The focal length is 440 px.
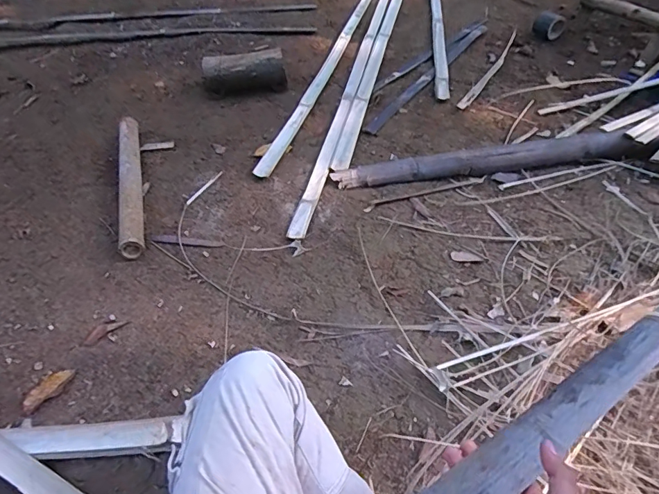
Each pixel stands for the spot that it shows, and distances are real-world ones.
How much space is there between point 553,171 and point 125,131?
1.246m

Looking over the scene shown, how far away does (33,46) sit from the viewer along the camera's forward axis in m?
2.059

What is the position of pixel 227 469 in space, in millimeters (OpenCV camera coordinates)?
(-111, 242, 475)

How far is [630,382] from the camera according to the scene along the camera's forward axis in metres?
0.488

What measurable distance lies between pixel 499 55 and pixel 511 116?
0.453 meters

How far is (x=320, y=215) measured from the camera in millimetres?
1143

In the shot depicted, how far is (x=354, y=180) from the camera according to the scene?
1.218m

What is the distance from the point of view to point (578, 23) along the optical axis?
1.861 m

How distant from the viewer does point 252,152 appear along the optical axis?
4.471 ft

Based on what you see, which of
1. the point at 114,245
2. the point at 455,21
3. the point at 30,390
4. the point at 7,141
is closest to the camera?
the point at 30,390

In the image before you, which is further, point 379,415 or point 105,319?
point 105,319

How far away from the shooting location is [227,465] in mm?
477

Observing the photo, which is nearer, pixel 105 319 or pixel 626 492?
pixel 626 492

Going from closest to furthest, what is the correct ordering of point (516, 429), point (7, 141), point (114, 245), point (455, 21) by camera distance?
point (516, 429) → point (114, 245) → point (7, 141) → point (455, 21)

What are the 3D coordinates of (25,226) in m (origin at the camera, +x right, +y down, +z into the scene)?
(-0.795, -0.053, 1.144)

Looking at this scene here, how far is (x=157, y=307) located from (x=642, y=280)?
102.8 centimetres

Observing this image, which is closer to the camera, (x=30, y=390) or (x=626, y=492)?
(x=626, y=492)

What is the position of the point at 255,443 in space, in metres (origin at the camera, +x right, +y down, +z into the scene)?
(-0.084, 0.223, 0.499)

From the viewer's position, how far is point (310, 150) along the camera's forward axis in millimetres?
1354

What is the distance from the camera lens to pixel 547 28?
1785 millimetres

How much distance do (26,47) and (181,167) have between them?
1.386 metres

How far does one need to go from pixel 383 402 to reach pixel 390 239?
1.365ft

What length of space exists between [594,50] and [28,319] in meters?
2.114
